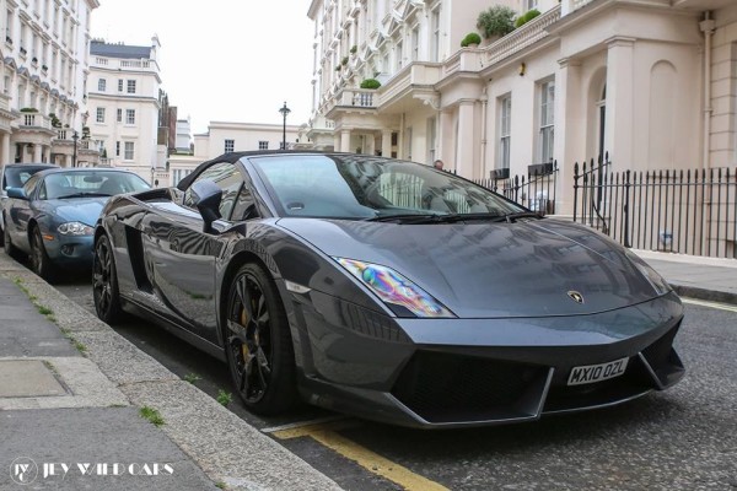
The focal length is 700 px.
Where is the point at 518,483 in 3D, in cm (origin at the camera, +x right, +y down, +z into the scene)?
(54, 85, 250)

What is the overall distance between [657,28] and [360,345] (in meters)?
13.2

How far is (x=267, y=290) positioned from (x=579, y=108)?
14.2 meters

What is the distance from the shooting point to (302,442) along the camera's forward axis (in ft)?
9.72

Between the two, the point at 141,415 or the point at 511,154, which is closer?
the point at 141,415

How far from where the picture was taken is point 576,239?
3.42 meters

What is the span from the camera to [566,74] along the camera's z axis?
1573cm

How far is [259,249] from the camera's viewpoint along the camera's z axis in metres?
3.24

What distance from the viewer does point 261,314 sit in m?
3.22

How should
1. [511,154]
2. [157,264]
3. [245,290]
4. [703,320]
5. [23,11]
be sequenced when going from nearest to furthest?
[245,290], [157,264], [703,320], [511,154], [23,11]

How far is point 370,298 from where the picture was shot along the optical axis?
268 cm

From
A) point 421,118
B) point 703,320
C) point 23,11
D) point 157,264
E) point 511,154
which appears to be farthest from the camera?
point 23,11

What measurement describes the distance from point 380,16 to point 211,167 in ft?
104

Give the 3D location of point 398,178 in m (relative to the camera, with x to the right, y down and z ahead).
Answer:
(0.18, -0.39, 4.07)

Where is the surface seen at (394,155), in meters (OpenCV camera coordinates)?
(1.18, -4.03, 31.12)

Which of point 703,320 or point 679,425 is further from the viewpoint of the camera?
point 703,320

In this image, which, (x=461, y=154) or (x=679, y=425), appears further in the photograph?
(x=461, y=154)

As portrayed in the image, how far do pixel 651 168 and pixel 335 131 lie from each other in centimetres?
2132

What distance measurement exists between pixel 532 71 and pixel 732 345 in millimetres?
14297

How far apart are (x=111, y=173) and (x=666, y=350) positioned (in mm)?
8117

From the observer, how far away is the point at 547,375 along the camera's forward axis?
2617 mm

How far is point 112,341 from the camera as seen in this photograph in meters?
4.42

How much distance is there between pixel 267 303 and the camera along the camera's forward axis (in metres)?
3.13
